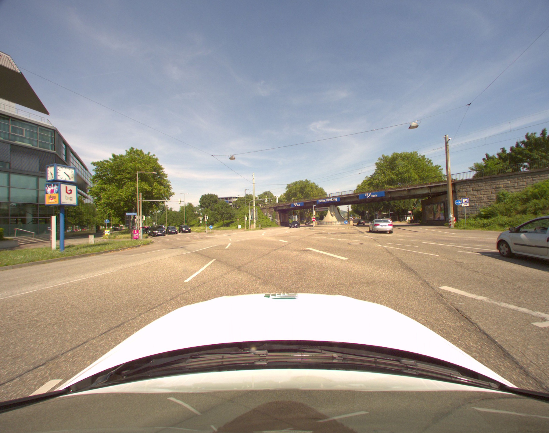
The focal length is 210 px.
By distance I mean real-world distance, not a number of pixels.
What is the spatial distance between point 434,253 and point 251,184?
1662 inches

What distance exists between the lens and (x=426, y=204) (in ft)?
118

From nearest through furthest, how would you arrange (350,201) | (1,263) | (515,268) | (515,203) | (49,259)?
1. (515,268)
2. (1,263)
3. (49,259)
4. (515,203)
5. (350,201)

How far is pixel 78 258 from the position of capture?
11.2 m

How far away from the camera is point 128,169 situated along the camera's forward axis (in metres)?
32.5

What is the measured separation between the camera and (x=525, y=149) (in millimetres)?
35163

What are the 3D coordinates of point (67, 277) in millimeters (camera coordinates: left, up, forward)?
(6423, -1880, 6266)

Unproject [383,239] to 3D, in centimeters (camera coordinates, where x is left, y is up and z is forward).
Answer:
(-627, -144, 1230)

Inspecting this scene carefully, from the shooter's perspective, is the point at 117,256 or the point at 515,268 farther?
the point at 117,256

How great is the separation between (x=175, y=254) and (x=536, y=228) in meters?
13.4

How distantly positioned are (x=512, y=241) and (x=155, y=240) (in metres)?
28.2

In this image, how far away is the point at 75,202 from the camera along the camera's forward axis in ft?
42.8

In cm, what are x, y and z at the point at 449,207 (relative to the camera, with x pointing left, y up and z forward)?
(-2130, 90, 2558)

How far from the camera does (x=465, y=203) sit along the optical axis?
23.4 metres

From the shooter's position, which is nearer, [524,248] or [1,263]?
[524,248]

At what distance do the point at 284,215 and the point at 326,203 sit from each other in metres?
21.7

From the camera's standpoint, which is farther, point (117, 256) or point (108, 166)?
point (108, 166)

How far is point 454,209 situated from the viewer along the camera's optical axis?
2885cm

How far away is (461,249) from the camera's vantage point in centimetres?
858

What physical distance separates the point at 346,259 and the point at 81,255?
46.8ft

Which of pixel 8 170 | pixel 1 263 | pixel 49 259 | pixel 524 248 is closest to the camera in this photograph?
pixel 524 248

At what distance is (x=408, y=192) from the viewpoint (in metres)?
34.3

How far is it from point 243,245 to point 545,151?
50403 mm
